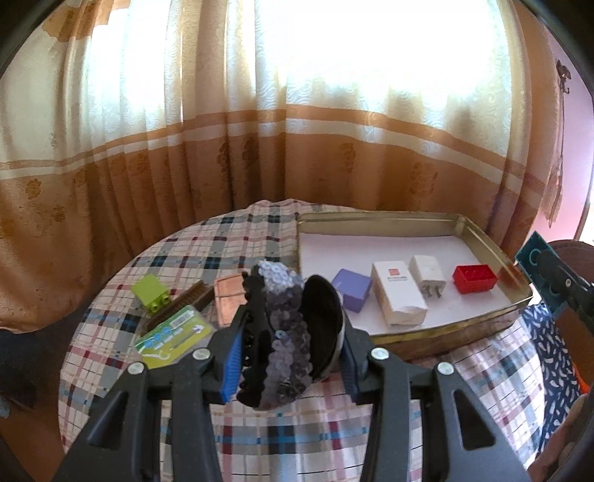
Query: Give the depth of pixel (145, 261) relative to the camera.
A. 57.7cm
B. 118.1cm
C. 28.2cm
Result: C
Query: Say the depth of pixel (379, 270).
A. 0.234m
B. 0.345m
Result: A
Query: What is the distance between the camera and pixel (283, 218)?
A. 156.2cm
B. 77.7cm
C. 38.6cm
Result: C
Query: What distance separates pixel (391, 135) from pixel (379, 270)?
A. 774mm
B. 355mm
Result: B
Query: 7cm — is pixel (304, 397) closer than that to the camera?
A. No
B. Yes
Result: A
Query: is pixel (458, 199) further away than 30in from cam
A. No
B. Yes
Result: A
